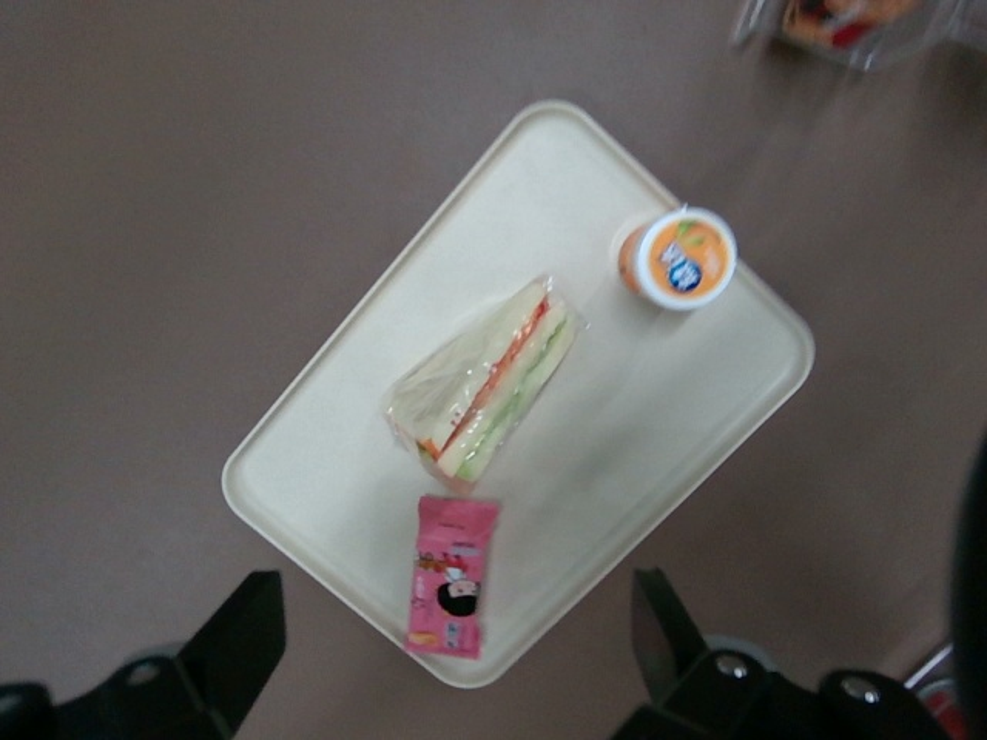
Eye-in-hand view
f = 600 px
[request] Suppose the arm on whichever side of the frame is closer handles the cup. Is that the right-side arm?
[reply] yes
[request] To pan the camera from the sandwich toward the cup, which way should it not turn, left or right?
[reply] left
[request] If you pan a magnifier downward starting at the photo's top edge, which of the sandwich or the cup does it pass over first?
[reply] the cup
